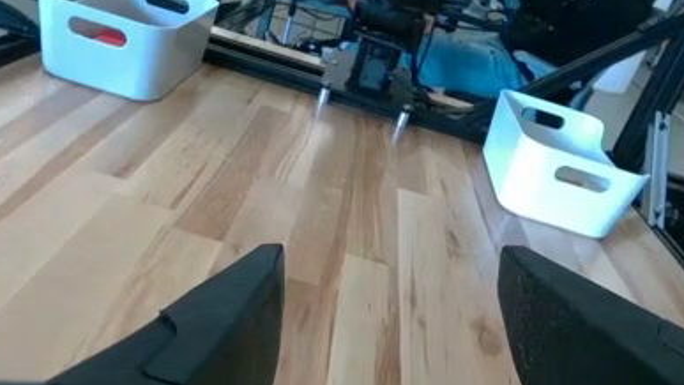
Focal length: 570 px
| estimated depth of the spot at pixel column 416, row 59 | 752 millimeters. |
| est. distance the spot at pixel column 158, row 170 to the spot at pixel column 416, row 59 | 405 millimeters. |
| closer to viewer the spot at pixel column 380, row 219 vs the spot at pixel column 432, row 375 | The spot at pixel column 432, row 375. |
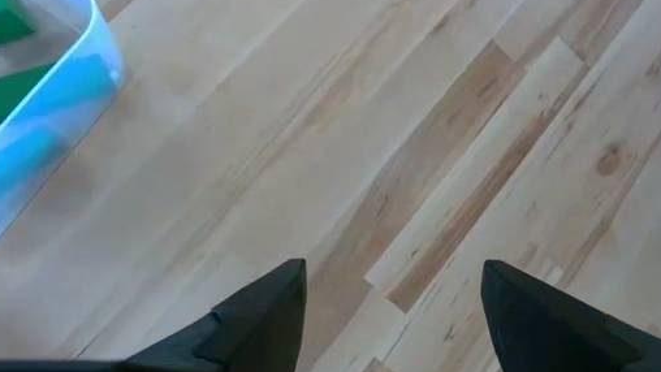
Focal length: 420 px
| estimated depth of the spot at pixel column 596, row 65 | 376 millimeters. |
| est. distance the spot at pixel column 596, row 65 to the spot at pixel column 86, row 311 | 466 millimeters. |
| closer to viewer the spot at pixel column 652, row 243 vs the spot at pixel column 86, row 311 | The spot at pixel column 86, row 311. |
